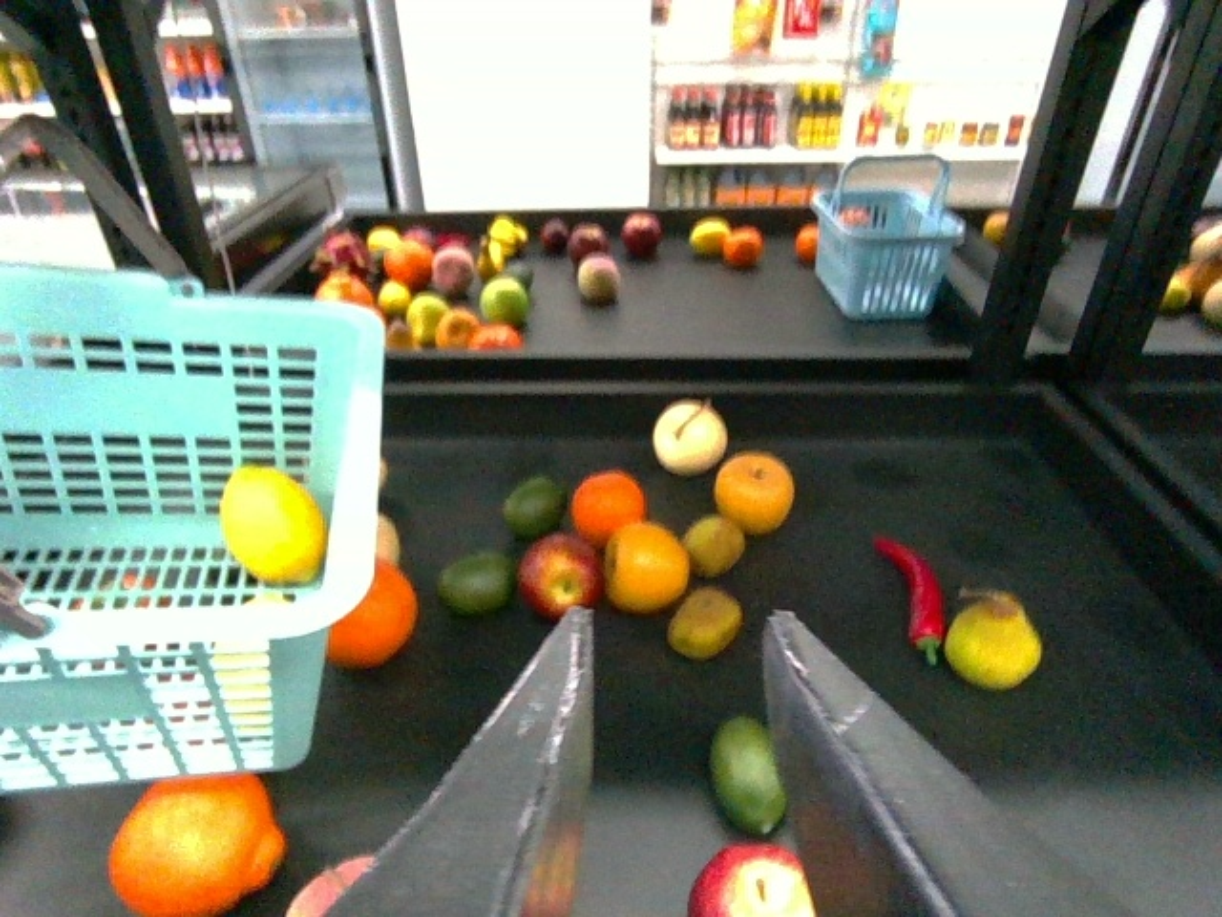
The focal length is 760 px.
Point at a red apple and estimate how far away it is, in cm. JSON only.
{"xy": [560, 572], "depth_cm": 71.6}
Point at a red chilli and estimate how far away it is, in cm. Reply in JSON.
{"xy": [915, 591], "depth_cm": 74.2}
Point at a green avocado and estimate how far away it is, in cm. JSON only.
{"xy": [743, 770], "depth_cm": 54.9}
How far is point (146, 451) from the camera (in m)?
0.584
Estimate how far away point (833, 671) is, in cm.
8.4
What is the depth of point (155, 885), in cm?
47.0
